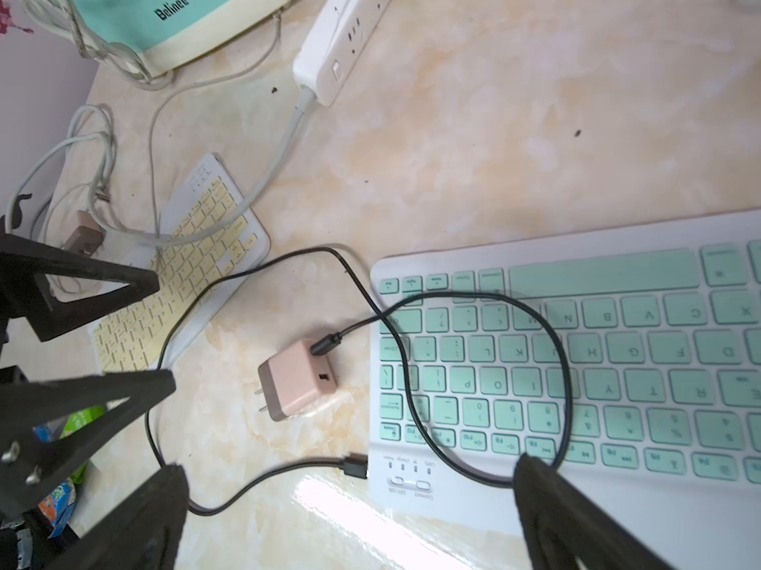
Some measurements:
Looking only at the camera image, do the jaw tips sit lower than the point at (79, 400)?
Yep.

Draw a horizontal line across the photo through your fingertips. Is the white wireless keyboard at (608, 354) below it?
Nope.

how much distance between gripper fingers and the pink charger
Around 0.142 m, I'd say.

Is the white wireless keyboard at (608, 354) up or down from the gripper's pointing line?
It's down.

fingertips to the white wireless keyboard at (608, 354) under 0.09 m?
nope

